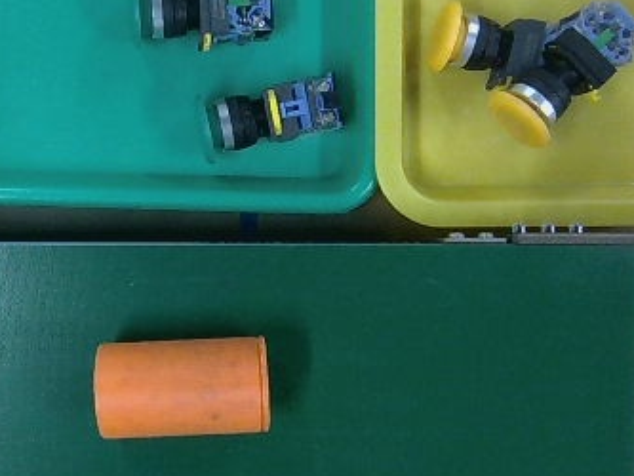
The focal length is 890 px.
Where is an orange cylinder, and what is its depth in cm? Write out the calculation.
Pixel: (204, 387)
Endpoints: (94, 391), (267, 384)
Size in pixels = √((267 - 94)² + (391 - 384)²) = 173 px
Physical size ≈ 8.2 cm
Depth = focal length · physical size / size in pixels = 890 · 8.2 / 173 = 42.2 cm
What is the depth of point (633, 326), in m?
0.440
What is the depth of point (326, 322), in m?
0.442
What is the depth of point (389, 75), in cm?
47.7
